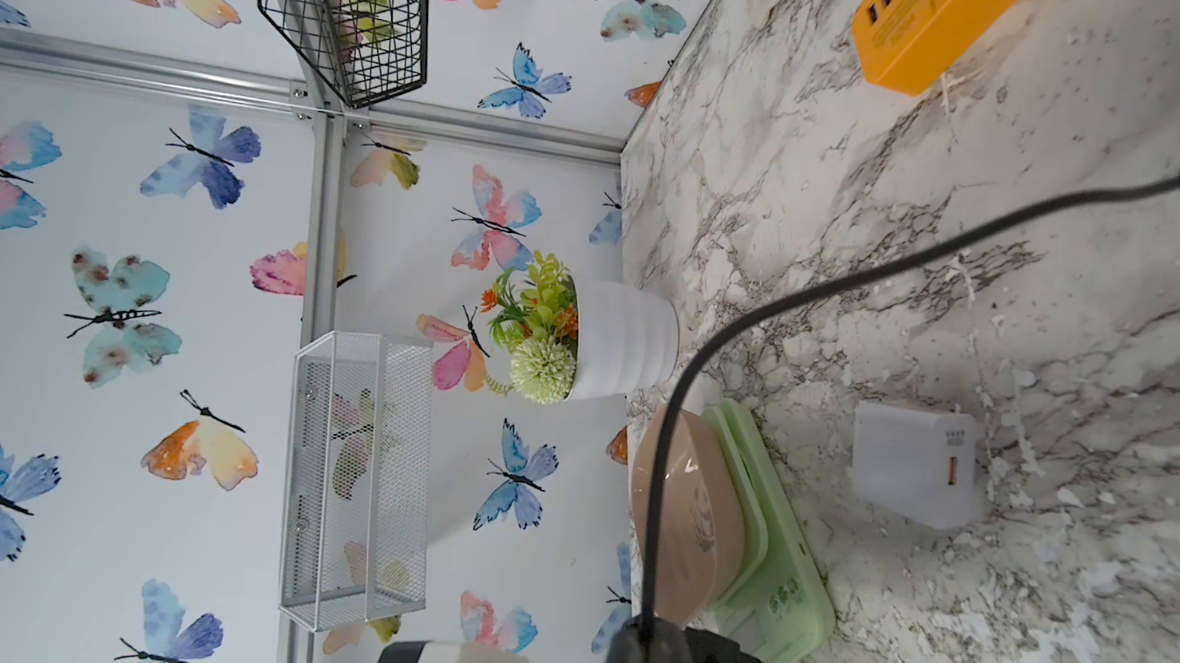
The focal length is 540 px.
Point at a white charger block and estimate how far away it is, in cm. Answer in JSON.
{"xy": [912, 448], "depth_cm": 25.9}
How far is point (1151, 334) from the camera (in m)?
0.193
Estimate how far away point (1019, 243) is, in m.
0.239
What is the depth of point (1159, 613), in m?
0.189
